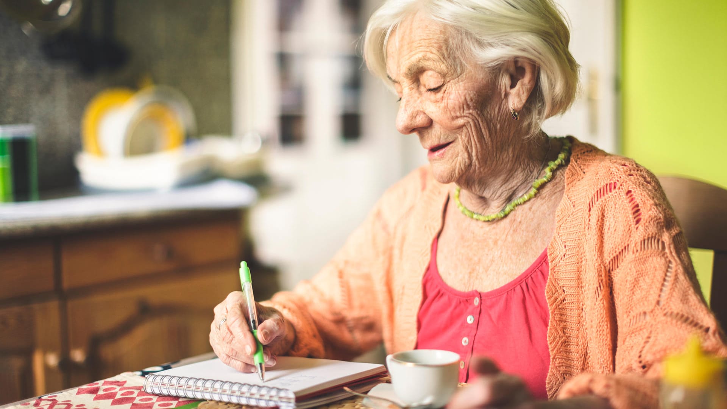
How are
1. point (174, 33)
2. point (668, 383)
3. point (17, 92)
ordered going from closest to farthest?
point (668, 383) → point (17, 92) → point (174, 33)

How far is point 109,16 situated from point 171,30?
0.28 meters

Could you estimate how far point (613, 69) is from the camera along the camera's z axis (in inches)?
93.7

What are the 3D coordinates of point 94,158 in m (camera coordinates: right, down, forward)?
(-0.99, -0.17, 2.28)

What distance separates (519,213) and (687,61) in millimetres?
1367

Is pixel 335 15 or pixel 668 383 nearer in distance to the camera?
pixel 668 383

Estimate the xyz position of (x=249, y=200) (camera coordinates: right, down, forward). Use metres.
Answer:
(-0.39, -0.01, 2.12)

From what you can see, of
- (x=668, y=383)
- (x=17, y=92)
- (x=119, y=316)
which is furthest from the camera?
(x=17, y=92)

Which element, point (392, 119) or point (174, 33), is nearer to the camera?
point (174, 33)

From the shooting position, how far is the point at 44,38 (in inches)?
88.9

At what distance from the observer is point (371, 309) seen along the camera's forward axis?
133 cm

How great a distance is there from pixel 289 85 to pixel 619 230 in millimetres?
2750

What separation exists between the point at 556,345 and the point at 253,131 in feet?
7.04

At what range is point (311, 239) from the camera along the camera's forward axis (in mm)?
3385

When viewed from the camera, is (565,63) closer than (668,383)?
No

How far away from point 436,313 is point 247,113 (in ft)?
6.90

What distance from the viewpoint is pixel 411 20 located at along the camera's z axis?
1.11m

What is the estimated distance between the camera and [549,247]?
105 cm

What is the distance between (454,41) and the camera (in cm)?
108

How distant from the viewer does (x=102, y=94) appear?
96.0 inches

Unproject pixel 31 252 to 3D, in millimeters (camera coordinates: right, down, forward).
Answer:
(-901, 131, 1677)

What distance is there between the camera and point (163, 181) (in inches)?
85.9

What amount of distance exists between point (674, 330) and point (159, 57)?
7.74 feet
